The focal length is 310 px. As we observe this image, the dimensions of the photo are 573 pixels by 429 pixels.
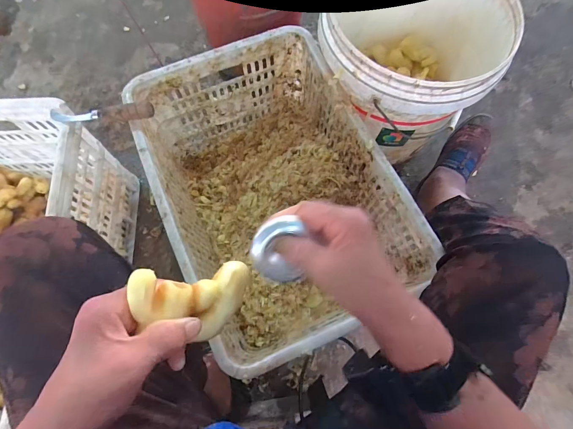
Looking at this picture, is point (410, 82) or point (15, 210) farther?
point (15, 210)

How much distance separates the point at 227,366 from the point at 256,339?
20.8 centimetres

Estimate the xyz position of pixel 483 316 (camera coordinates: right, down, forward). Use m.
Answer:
(0.208, 0.107, 0.324)

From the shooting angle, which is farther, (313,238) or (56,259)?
(56,259)

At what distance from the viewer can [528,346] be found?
30.9cm

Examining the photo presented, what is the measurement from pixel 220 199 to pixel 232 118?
19.2 cm

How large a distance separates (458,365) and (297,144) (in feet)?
1.718

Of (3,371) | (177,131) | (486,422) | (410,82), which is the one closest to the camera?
(486,422)

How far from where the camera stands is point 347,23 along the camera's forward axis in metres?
0.672

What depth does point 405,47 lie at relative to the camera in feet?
2.130

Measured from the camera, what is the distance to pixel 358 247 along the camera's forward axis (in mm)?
256

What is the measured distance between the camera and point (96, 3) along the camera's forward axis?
0.948m

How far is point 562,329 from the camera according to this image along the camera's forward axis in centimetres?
83.6

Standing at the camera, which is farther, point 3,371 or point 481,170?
point 481,170

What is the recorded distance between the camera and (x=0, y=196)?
67.4cm

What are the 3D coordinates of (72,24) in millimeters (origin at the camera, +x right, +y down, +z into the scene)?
(-641, -572, 925)

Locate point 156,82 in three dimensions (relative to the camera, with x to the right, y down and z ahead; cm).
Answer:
(-23.0, -23.5, 54.5)

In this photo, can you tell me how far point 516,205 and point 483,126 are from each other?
0.297 m

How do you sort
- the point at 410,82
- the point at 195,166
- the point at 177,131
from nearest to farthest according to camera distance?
the point at 410,82 → the point at 177,131 → the point at 195,166

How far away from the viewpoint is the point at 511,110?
0.878m

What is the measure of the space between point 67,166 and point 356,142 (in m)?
0.479

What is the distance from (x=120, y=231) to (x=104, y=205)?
0.262 feet

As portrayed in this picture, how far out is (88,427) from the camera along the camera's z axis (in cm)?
21.7
